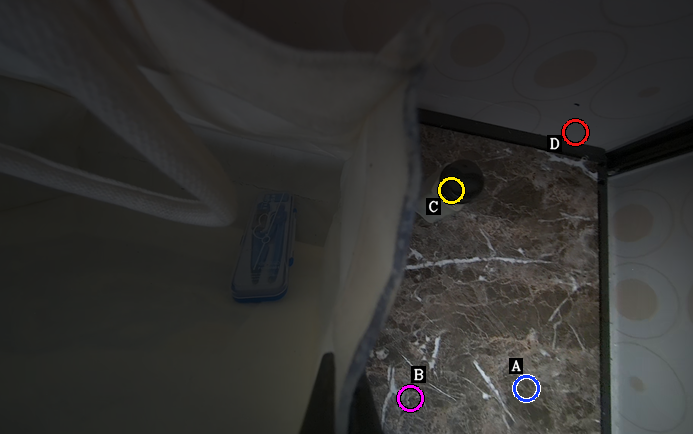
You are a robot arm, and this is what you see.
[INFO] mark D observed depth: 42 cm
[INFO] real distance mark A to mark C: 28 cm
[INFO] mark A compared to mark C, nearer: mark C
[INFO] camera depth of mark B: 33 cm
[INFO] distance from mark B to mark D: 45 cm
